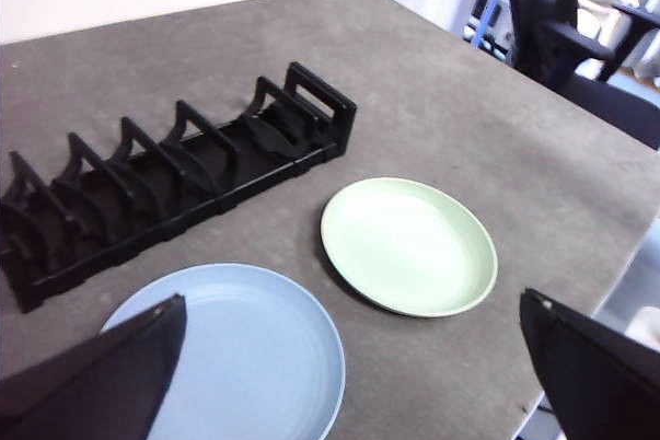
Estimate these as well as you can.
Which is the closer of the black plate rack near (72, 228) and the green plate near (403, 242) to the gripper's fingertips?
Answer: black plate rack
Given the blue plate near (252, 403), is the green plate near (403, 242) down or up from it in the picture?
Answer: up
To get the green plate near (403, 242) over to the blue plate near (252, 403), would it have to go right or left in the image?
Answer: left
